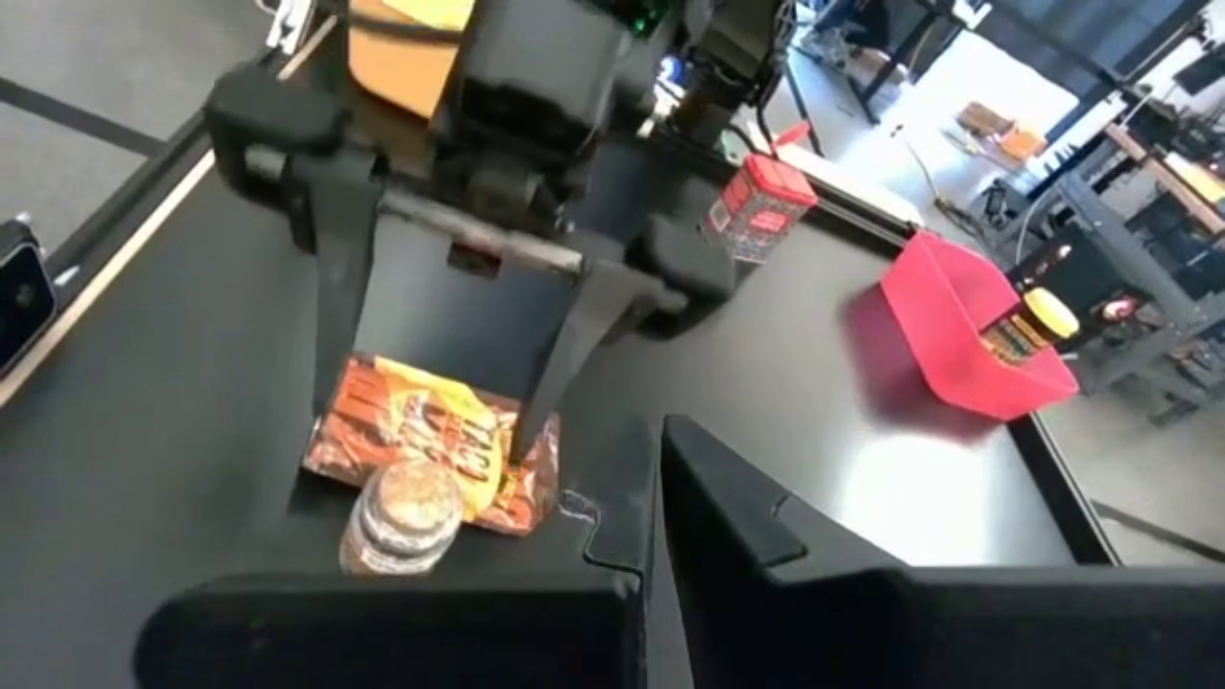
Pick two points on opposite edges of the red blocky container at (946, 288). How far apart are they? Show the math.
True size ≈ 19.7 cm
Opposite edges: (907, 245), (1024, 413)
Size in pixels = sqrt((1024 - 907)^2 + (413 - 245)^2) = 205 px
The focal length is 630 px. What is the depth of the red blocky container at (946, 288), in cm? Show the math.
Distance from the camera = focal length * true size / size in pixels = 630 * 19.7 / 205 = 60.5 cm
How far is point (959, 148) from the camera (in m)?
4.531
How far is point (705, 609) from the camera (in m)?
0.079
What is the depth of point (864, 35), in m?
4.241
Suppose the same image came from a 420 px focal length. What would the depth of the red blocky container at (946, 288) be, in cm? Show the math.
Distance from the camera = focal length * true size / size in pixels = 420 * 19.7 / 205 = 40.4 cm
